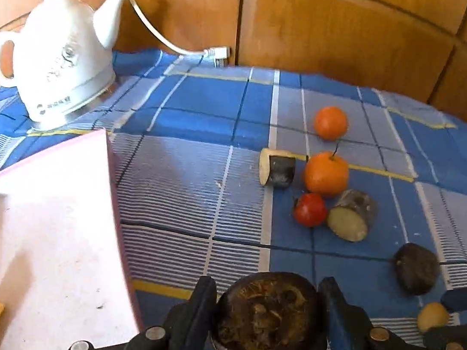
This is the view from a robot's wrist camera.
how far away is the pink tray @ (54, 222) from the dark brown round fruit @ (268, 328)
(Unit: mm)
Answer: about 199 mm
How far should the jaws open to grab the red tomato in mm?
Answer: about 26 mm
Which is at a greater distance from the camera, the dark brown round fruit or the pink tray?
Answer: the pink tray
